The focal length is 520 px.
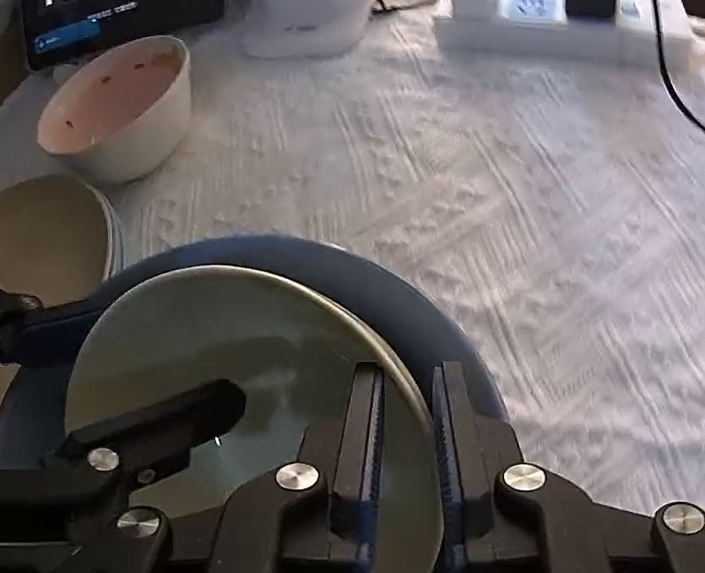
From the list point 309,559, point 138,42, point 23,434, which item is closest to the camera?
point 309,559

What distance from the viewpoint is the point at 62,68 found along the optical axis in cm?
43.7

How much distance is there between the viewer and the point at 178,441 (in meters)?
0.13

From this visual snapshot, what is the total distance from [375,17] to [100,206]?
262 millimetres

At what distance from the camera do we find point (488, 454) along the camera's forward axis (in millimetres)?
89

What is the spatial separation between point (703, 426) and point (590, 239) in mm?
107

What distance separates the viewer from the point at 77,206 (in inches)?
11.44

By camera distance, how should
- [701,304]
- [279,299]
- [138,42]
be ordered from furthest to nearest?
[138,42]
[701,304]
[279,299]

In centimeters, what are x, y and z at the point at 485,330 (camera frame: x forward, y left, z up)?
(22.5, -5.8, -2.0)

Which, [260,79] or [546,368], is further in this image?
[260,79]

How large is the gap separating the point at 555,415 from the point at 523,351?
32 mm

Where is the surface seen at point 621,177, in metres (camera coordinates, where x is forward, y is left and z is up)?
(0.251, -0.145, 0.057)

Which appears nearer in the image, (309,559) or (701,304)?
(309,559)

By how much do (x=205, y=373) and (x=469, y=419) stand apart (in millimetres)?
86

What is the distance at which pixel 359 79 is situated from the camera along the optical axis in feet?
1.12

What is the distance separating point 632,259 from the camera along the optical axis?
0.736 feet

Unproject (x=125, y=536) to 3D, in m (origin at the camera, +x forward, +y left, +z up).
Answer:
(0.068, 0.036, -0.039)

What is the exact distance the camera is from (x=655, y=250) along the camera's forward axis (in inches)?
8.79

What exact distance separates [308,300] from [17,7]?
0.55m

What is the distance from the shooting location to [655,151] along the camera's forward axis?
25.4 centimetres

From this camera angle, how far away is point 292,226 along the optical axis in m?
0.28

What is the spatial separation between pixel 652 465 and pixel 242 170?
0.28 m
